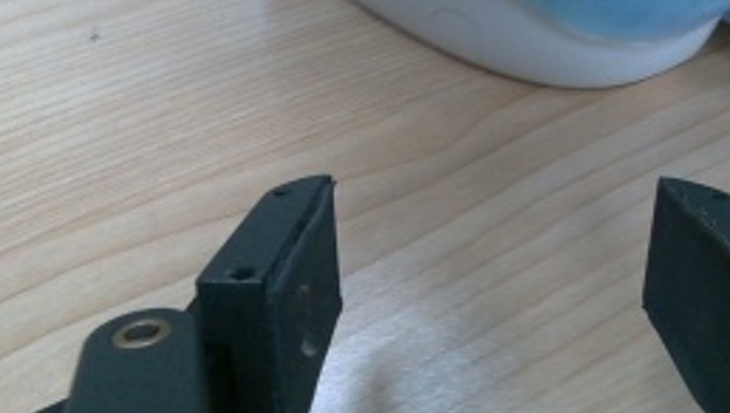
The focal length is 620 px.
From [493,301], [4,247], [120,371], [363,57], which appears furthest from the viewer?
[363,57]

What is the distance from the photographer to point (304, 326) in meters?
0.090

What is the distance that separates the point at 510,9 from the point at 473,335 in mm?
79

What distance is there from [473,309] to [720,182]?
72 mm

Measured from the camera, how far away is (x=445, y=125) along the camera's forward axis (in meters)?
0.164

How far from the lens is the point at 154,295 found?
14.8cm

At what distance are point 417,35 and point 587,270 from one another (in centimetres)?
8.4

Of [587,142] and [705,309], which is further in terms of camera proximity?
[587,142]

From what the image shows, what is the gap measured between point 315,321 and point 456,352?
0.047 m

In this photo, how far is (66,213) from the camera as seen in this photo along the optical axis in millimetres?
164

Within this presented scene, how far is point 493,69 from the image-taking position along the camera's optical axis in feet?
0.554

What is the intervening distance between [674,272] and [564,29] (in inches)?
2.91

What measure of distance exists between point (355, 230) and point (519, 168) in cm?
4.4

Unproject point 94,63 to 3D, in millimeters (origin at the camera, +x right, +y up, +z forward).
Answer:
(-77, 41, 191)

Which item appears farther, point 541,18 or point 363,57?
point 363,57

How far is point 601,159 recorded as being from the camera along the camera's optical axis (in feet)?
0.498

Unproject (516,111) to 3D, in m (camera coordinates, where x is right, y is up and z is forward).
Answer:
(0.041, 0.026, 0.163)

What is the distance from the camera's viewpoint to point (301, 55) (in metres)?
0.184

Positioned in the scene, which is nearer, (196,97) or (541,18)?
(541,18)

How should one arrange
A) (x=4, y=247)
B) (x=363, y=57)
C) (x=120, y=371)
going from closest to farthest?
(x=120, y=371), (x=4, y=247), (x=363, y=57)

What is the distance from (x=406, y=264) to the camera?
14.3 centimetres

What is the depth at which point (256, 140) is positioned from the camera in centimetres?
16.9

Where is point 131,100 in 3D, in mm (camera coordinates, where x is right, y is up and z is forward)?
(-63, 29, 182)
